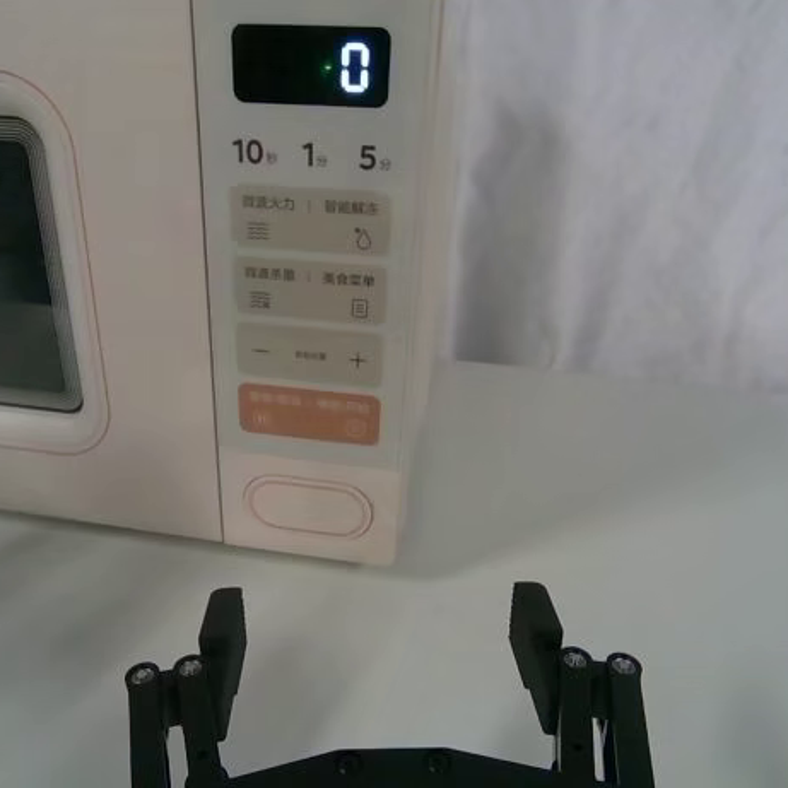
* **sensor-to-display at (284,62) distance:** 22.0 centimeters
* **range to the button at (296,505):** 29.7 centimeters
